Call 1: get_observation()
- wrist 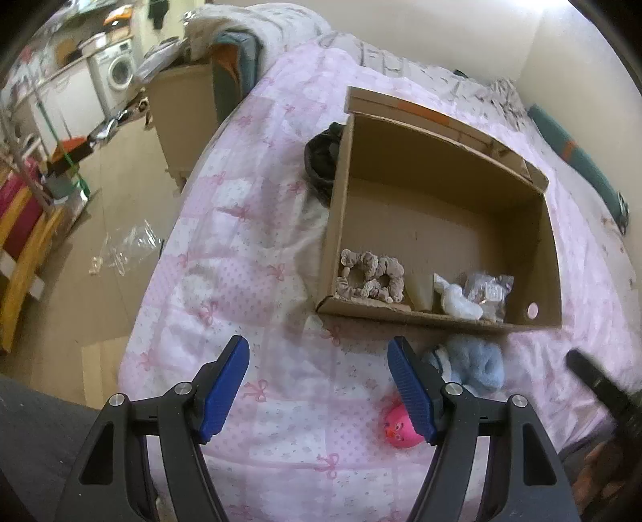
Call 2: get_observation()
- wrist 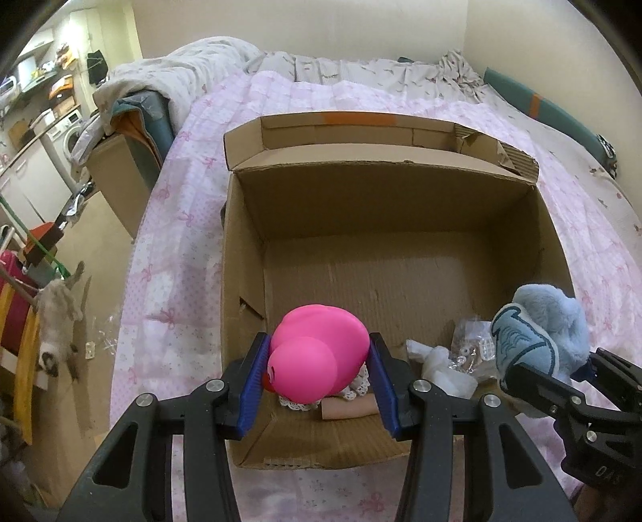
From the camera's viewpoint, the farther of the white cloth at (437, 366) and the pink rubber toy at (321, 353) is the white cloth.
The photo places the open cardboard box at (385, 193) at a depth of 190 mm.
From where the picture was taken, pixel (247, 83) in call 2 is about 535 mm away.
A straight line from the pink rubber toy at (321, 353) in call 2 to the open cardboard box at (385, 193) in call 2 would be 148 mm long.
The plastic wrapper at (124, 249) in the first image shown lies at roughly 799 mm from the camera.
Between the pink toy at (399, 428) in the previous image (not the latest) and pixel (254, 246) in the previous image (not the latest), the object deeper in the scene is pixel (254, 246) in the previous image (not the latest).
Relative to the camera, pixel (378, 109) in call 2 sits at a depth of 510 mm.
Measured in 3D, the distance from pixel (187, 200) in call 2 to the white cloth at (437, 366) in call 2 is 354 mm.
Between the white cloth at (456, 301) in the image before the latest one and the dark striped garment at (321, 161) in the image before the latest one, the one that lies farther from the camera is the dark striped garment.
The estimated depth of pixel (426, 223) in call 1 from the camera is 299 mm.
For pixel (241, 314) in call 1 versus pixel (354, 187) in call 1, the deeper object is pixel (354, 187) in call 1.
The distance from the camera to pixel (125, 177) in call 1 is 1014 mm.
